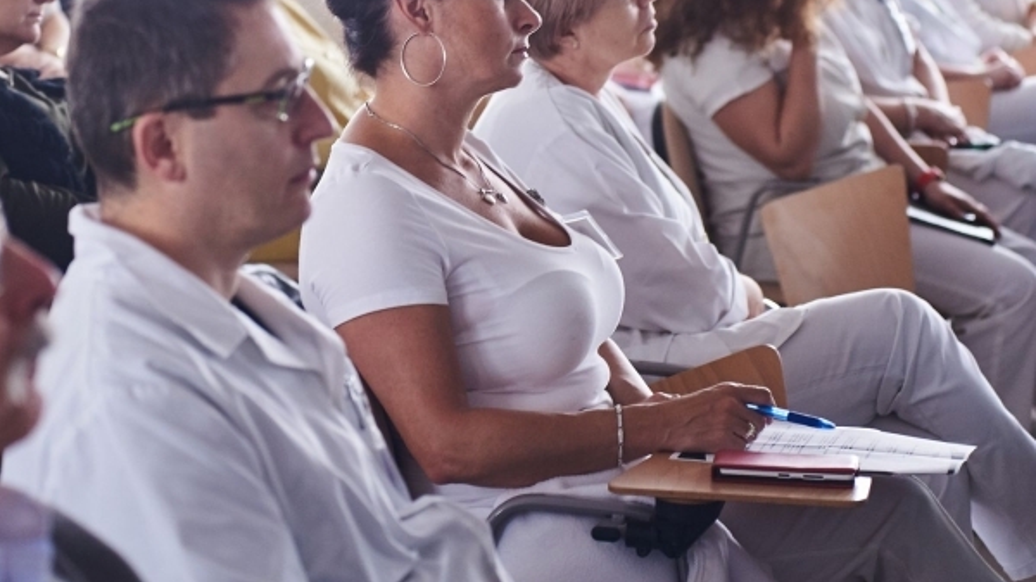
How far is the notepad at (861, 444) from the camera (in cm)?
366.9
